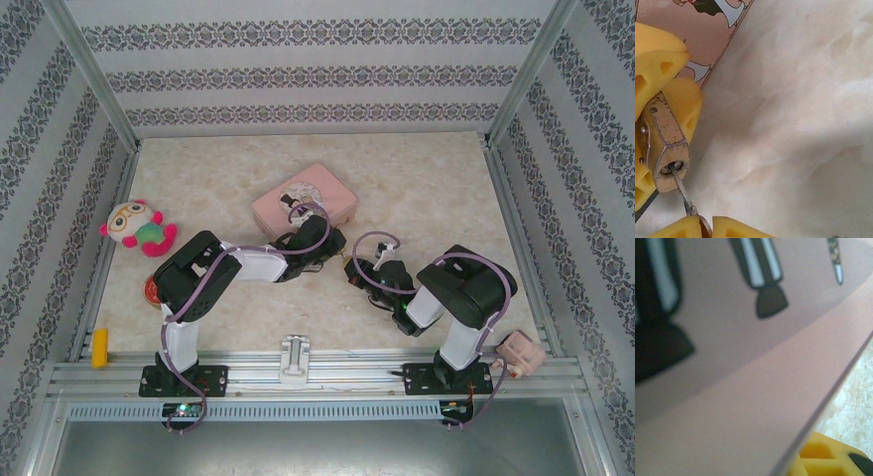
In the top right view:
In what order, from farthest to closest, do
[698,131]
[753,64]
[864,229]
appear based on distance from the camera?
[698,131], [753,64], [864,229]

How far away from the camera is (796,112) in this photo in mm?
124

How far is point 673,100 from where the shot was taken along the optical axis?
123 mm

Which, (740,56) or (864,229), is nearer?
(864,229)

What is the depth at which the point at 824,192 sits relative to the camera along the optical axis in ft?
0.35

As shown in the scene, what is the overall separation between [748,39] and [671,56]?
65 millimetres

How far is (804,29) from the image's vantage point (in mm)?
132

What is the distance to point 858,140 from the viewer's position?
10.3cm

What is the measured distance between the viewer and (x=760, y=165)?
0.430ft

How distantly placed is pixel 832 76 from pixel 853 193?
41 millimetres

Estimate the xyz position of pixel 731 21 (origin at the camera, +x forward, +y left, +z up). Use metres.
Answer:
(0.162, 0.012, 0.050)

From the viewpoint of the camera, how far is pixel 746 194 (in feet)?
0.43

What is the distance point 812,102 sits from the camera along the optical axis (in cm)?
12.0

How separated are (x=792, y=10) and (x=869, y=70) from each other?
5.0 cm

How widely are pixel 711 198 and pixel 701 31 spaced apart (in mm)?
82

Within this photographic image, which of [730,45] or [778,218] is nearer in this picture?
[778,218]

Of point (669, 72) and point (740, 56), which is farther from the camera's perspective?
point (740, 56)

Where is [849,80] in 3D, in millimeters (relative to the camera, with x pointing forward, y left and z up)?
(110, -31, 13)

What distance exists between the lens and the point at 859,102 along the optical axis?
4.16 inches

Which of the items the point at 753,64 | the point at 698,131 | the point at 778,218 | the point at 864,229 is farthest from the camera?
the point at 698,131

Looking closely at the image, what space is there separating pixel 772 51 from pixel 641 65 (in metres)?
0.07

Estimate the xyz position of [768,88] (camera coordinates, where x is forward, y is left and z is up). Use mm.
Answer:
(139, -6, 13)
